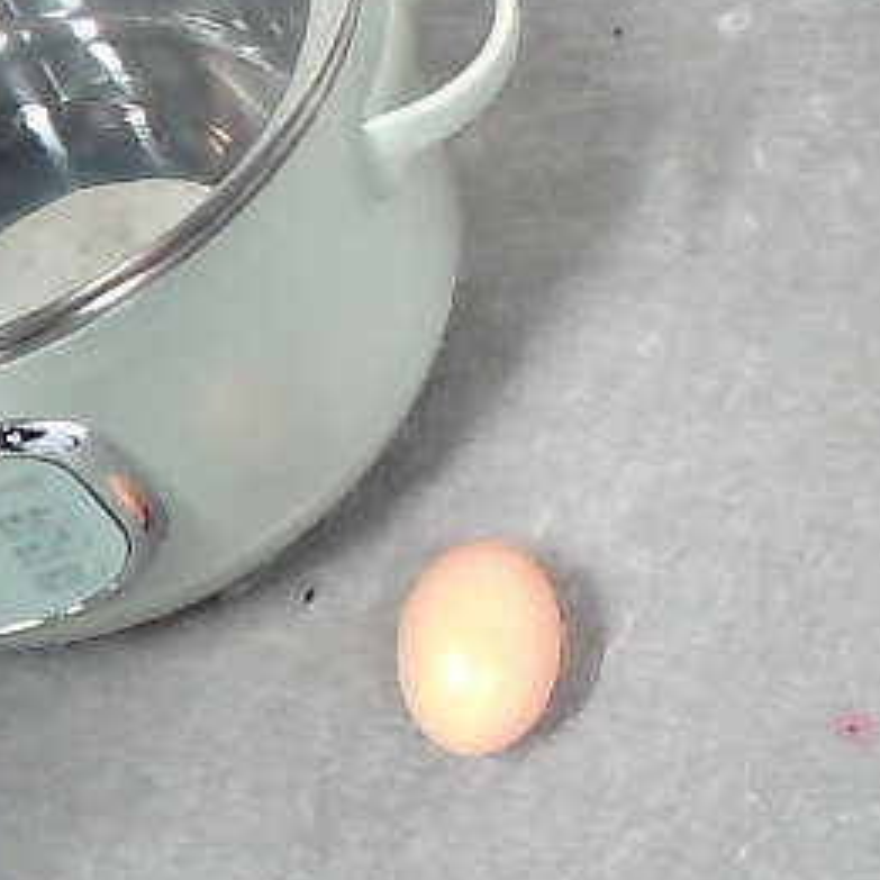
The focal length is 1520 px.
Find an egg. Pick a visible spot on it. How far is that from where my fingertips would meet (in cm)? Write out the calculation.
Where the fingertips would meet: at (527, 835), depth ≈ 13.4 cm
Egg: at (483, 611), depth ≈ 39.0 cm
Ahead = object depth − fingertip depth = 39.0 − 13.4 = 25.6 cm
Right of the fingertips ≈ -1.2 cm
Down from the fingertips ≈ -0.8 cm
Straight-line distance = √(ahead² + right² + down²) = √(25.6² + (-1.2)² + (-0.8)²) = 25.6 cm
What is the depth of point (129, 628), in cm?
44.3
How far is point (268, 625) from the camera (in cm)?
43.8
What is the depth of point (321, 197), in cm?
36.2
